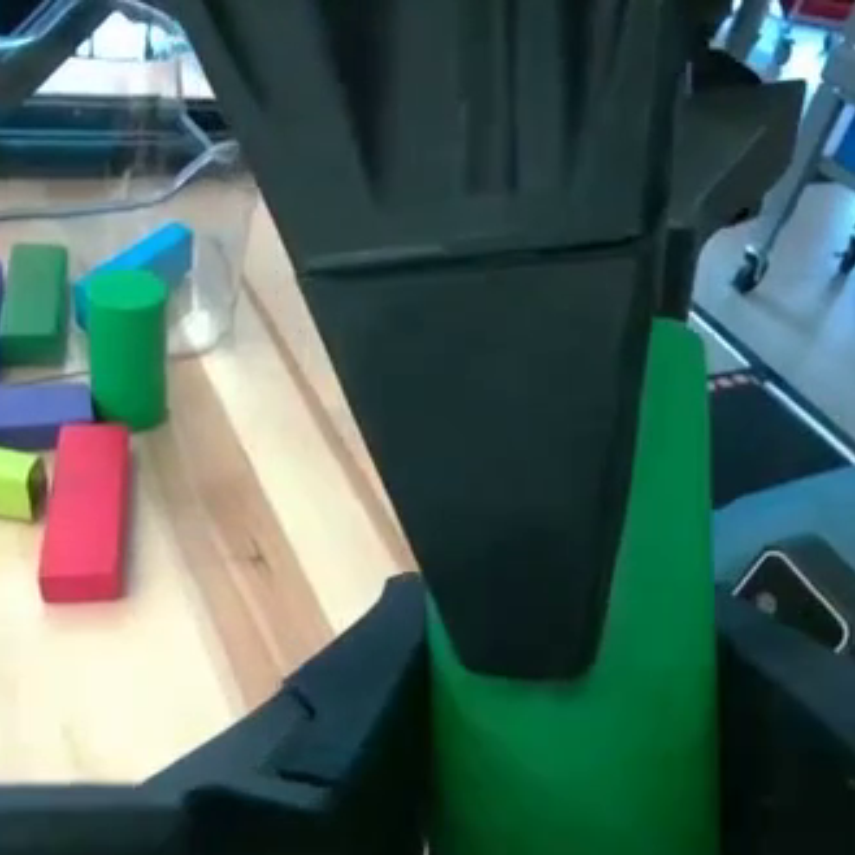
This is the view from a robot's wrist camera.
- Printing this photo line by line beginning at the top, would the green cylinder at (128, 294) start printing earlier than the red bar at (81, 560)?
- yes
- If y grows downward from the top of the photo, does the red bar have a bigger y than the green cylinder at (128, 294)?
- yes
